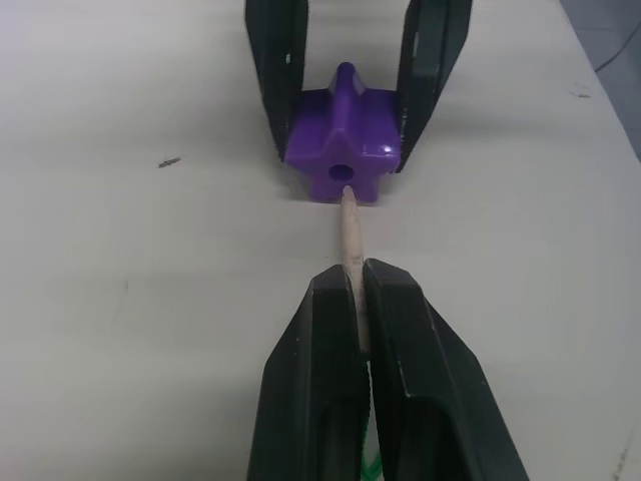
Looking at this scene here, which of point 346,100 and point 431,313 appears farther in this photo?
point 346,100

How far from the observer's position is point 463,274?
4.44 inches

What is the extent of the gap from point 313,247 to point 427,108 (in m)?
0.050

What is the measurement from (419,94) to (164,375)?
9.9 cm

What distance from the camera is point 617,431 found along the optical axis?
9.3cm

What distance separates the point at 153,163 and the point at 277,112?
0.052 meters

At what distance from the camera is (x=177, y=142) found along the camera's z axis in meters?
0.140

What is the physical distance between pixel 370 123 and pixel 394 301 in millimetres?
59

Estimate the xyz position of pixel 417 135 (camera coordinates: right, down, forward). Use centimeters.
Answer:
(2.7, -2.9, 11.2)

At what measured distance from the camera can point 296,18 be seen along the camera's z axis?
0.107 m

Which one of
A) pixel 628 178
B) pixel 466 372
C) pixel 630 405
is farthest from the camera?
pixel 628 178

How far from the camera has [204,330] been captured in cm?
10.5

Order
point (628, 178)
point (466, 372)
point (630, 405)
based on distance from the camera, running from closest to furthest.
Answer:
point (466, 372), point (630, 405), point (628, 178)

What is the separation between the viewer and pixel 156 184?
131 millimetres

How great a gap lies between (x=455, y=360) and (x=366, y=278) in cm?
3.1

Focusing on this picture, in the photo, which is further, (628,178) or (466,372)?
(628,178)

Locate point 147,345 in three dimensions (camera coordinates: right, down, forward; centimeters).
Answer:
(-4.5, 2.8, 10.4)

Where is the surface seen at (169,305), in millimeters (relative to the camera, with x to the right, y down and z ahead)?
(-42, 18, 109)

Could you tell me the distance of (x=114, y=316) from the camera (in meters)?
0.108

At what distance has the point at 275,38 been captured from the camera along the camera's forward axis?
0.348 feet

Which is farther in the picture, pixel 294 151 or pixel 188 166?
pixel 188 166

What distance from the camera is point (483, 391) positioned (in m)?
0.060
